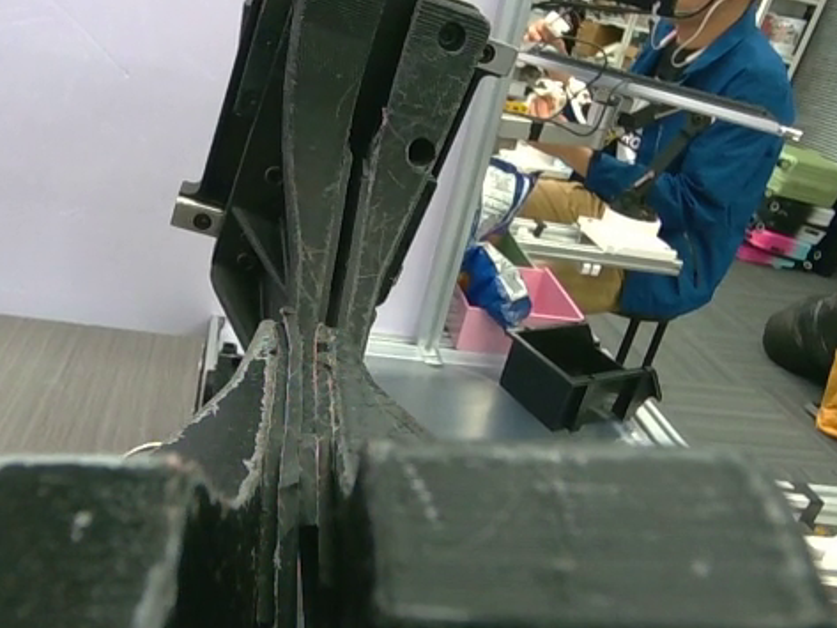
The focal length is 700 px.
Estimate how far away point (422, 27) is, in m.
0.181
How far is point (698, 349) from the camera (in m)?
3.014
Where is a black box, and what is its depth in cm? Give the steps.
Position in the image: (560, 375)
Edge pixels: (501, 385), (649, 368)
Size in pixels = sqrt((649 - 501)^2 + (385 - 368)^2) = 149 px
Physical size ≈ 17.7 cm
Depth = focal length * physical size / size in pixels = 700 * 17.7 / 149 = 83.2 cm
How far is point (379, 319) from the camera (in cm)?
94.5
